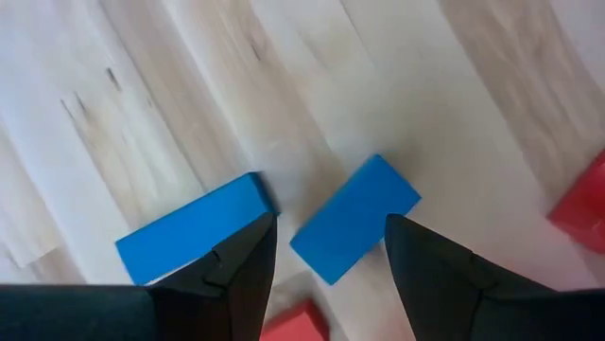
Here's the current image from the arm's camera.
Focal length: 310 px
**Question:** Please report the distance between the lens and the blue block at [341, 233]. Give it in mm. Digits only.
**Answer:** 142

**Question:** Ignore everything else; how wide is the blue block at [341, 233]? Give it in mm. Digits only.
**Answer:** 29

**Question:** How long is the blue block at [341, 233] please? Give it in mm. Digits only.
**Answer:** 59

